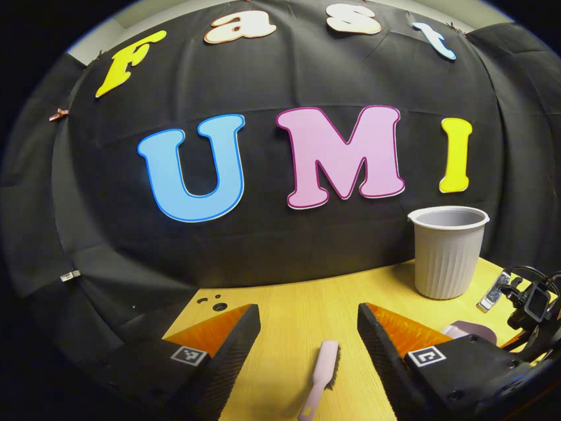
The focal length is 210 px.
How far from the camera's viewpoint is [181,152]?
0.52m

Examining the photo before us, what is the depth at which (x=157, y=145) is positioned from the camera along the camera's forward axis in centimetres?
50.4

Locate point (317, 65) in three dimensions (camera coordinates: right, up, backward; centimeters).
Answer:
(9.1, 47.4, -45.9)

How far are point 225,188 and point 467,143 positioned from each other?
2.798 ft

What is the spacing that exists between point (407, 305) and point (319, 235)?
359mm

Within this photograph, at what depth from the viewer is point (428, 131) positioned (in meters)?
0.50

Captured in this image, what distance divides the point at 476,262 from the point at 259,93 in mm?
789

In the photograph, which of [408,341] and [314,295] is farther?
[314,295]

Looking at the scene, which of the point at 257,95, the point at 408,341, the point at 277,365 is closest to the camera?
the point at 408,341

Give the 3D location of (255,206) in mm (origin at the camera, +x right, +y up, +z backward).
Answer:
(-70, 12, -580)

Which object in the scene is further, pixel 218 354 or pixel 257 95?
pixel 257 95

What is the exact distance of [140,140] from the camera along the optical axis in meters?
0.49

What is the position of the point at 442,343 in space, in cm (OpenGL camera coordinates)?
(7.6, -7.5, -5.8)

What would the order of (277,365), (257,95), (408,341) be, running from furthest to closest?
1. (257,95)
2. (277,365)
3. (408,341)

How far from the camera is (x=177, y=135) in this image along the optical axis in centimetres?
50.1

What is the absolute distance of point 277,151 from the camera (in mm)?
531

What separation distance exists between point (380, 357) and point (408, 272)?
0.70 meters

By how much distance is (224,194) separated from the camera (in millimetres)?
551

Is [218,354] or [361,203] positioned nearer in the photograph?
[218,354]

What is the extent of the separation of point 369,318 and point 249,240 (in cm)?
52.7

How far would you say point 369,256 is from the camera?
0.64 metres

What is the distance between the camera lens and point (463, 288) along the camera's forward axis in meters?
0.38

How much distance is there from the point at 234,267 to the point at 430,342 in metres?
0.64
